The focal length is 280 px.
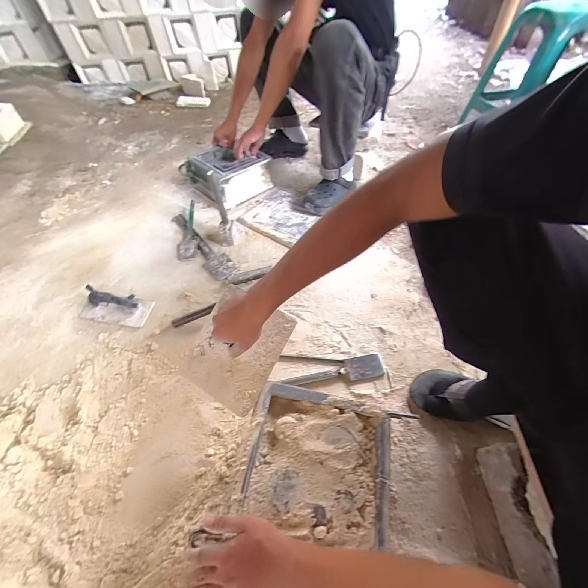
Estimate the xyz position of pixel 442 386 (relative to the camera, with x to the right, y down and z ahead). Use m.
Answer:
(0.326, 0.203, 0.608)

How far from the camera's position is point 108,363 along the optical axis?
672mm

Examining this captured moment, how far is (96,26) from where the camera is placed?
1.474m

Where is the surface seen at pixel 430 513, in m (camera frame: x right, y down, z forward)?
(0.254, 0.408, 0.514)

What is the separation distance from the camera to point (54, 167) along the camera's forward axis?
1207 millimetres

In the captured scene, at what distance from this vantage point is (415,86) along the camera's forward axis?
5.951ft

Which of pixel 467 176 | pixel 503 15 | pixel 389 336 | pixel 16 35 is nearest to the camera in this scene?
pixel 467 176

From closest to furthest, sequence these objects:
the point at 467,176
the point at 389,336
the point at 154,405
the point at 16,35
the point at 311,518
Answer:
the point at 467,176 < the point at 311,518 < the point at 154,405 < the point at 389,336 < the point at 16,35

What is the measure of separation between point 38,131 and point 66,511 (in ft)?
5.708

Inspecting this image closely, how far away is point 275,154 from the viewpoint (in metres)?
1.197

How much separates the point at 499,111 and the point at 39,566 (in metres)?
0.883

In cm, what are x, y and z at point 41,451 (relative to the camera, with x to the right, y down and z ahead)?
(-50.5, 31.5, 55.4)

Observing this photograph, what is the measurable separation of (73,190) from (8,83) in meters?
1.130

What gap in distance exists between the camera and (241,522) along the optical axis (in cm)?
39.3

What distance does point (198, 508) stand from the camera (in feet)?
1.646

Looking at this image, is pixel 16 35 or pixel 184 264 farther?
pixel 16 35

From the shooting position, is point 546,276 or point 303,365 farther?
point 303,365

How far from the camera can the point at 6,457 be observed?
1.755ft

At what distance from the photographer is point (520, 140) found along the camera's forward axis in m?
0.228

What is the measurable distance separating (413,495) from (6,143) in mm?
2076

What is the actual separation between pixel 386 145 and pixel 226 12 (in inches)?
47.51

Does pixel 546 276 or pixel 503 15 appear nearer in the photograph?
pixel 546 276

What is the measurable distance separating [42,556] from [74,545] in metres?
0.049
